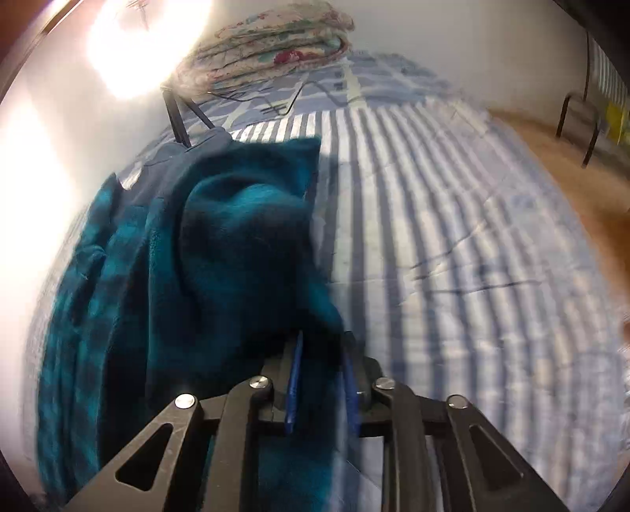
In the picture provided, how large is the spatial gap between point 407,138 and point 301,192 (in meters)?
0.17

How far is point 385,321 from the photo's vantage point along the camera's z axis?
0.14 meters

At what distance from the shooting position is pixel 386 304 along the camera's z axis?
14.6cm

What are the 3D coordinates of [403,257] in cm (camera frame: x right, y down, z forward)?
(6.0, -1.0, 16.1)

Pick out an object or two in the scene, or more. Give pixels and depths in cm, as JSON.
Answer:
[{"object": "striped bed sheet", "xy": [452, 236], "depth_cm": 16.2}]

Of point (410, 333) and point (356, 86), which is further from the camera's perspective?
point (356, 86)

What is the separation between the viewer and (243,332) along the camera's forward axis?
106 millimetres

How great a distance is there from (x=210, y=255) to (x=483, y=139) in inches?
13.46

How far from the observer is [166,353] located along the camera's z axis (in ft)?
0.34

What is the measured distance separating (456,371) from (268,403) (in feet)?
0.35

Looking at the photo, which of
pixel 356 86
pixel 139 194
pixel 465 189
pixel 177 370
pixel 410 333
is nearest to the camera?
pixel 177 370

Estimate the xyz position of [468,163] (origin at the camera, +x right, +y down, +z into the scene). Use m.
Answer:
(0.164, -0.117, 0.206)

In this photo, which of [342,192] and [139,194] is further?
[139,194]

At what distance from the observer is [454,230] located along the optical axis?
0.17 meters

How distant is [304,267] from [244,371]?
60 mm

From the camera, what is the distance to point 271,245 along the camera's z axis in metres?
0.11

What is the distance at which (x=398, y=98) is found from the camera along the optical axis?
0.35m

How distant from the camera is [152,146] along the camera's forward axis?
0.58 meters
